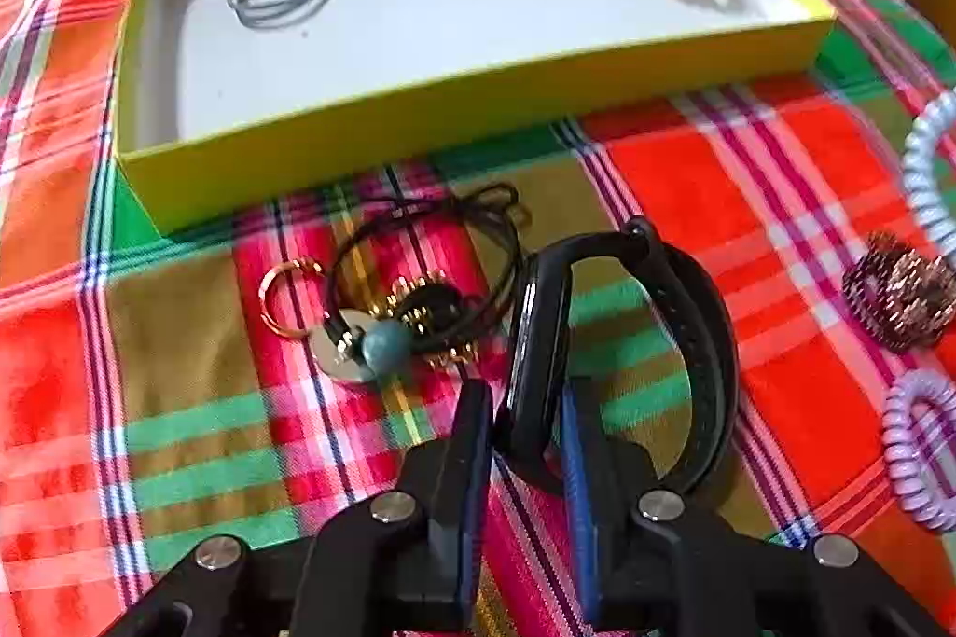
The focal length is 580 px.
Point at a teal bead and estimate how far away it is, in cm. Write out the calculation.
Pixel: (389, 339)
Edge pixels: (366, 366), (406, 327)
Size in the image = sqrt((406 - 366)**2 + (366 - 327)**2) = 56 px
Real size ~ 1.4 cm
Distance from the camera = focal length * real size / size in the image = 580 * 1.4 / 56 = 14.5 cm
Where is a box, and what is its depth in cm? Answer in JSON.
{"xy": [472, 20], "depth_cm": 22.0}
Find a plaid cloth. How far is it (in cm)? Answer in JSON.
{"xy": [89, 403], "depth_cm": 11.9}
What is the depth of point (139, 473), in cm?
11.3
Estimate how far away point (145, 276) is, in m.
0.140
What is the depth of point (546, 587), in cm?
11.5
